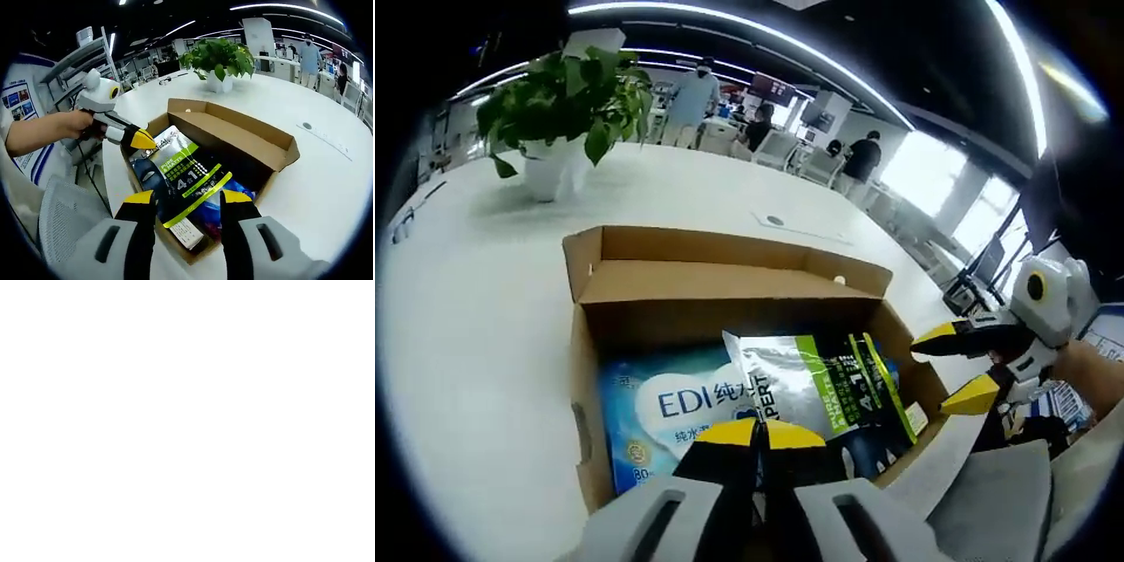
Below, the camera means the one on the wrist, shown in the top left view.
Prompt: distance camera the shoe box @ column 233, row 145
Options: 86.4 centimeters | 8.3 centimeters | 39.6 centimeters | 18.2 centimeters
Response: 18.2 centimeters

Prompt: What is the depth value of pixel column 114, row 193?
Options: 13.4 centimeters | 25.5 centimeters | 48.5 centimeters
Response: 25.5 centimeters

Prompt: Could you check which is nearer to the camera, pixel column 145, row 52 or pixel column 283, row 183?
Options: pixel column 283, row 183 | pixel column 145, row 52
Response: pixel column 283, row 183

Prompt: For this image, determine the depth of pixel column 201, row 221.
Options: 8.3 centimeters | 13.6 centimeters
Response: 13.6 centimeters

Prompt: the depth at pixel column 170, row 106?
Options: 33.0 centimeters | 63.2 centimeters
Response: 33.0 centimeters

Prompt: Answer this for the image: pixel column 269, row 93 closer to the camera than pixel column 86, row 120?
Options: No | Yes
Response: No

